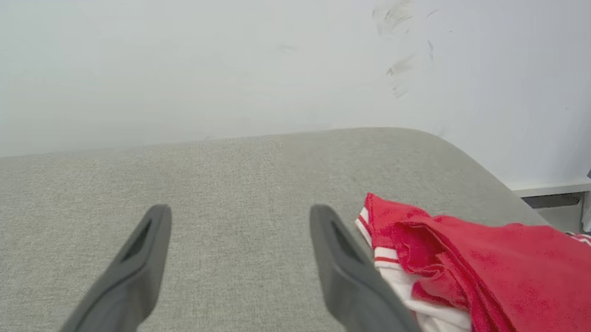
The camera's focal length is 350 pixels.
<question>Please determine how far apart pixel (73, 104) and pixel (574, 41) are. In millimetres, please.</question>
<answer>910 millimetres</answer>
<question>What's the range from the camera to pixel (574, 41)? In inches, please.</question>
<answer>28.2 inches</answer>
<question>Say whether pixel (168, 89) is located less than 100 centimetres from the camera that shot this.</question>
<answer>Yes</answer>
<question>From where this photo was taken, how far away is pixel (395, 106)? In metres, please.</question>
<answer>0.709 metres</answer>
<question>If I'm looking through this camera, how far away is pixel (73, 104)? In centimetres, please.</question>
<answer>57.8 centimetres</answer>
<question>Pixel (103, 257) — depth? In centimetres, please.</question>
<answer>25.8 centimetres</answer>
